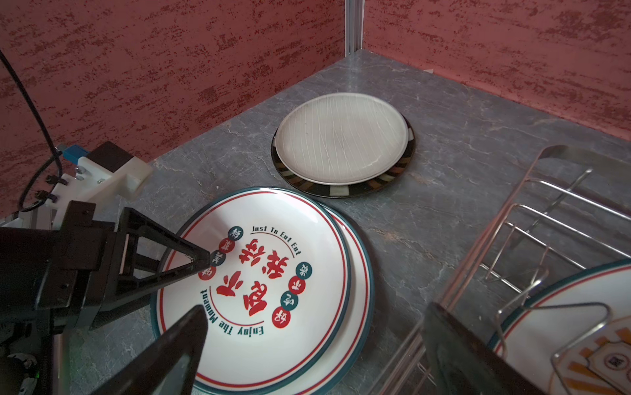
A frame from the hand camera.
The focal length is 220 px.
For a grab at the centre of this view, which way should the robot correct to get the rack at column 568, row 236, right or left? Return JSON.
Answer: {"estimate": "right"}
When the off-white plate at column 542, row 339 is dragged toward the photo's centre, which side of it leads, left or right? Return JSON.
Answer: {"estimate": "left"}
